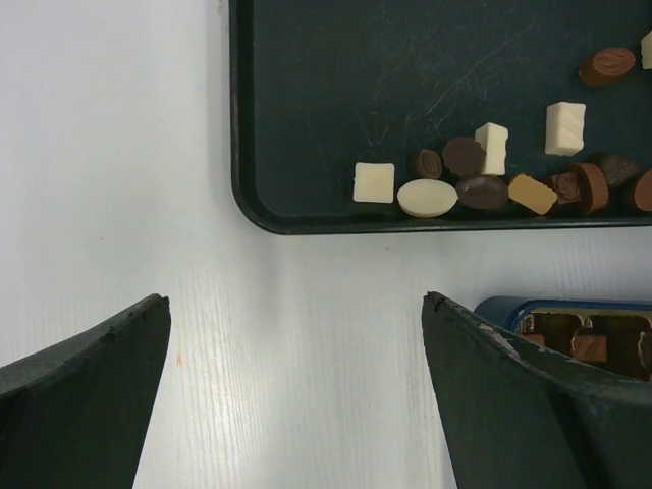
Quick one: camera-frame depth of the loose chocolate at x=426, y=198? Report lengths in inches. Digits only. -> 12.1
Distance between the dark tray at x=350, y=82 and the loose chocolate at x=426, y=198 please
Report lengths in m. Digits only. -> 0.104
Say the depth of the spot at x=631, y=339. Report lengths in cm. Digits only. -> 28.9
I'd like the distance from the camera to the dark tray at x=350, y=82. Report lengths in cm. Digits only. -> 32.7
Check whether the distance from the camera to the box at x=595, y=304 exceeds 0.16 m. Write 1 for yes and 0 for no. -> 1
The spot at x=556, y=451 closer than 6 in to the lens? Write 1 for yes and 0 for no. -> 1
